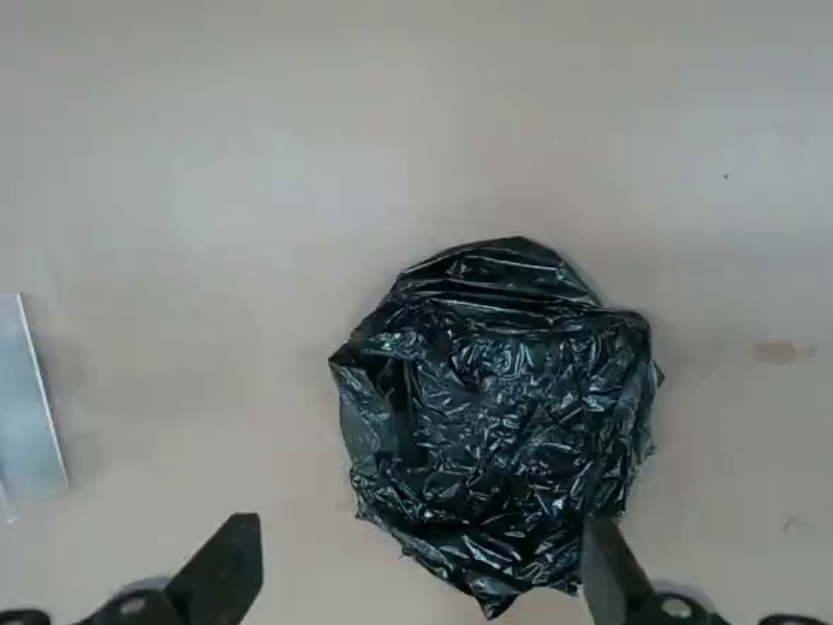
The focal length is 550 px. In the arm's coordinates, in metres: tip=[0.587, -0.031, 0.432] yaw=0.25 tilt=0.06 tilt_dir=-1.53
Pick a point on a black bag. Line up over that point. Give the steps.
Black bag: pixel (498, 392)
Spot straight below the gripper: (458, 321)
Gap right in the image ≈ 0.040 m
Gap up in the image ≈ -0.080 m
Image right, in the arm's axes = (cos(yaw), sin(yaw)) = (cos(0.25), sin(0.25)) = (0.969, 0.247)
Image up, in the arm's axes = (-sin(yaw), cos(yaw)) = (-0.247, 0.969)
Move = gap right × image right + gap up × image up = 0.040 × (0.969, 0.247) + (-0.080) × (-0.247, 0.969) = (0.059, -0.068) m
Target = tip + move = (0.587, -0.031) + (0.059, -0.068) = (0.646, -0.099) m
Distance to move = √(0.059² + (-0.068)²) = 0.090 m
Lined up to begin with (within 0.02 m)? 0.090 ≥ 0.02, so no
